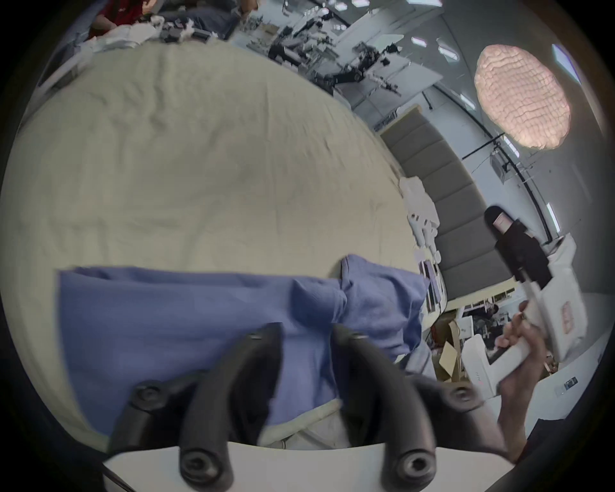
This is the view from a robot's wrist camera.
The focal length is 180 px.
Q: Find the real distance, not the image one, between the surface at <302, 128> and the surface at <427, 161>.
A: About 0.838 m.
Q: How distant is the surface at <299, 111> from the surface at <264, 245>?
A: About 0.399 m.
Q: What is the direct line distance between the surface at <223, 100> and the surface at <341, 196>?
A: About 0.280 m.
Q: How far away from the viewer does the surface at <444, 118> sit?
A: About 4.753 m.
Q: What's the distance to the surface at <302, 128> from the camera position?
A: About 0.349 m.
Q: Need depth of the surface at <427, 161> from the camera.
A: About 0.795 m.
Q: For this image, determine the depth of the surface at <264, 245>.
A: About 0.184 m.
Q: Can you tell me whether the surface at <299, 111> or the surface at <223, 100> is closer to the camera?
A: The surface at <223, 100>.
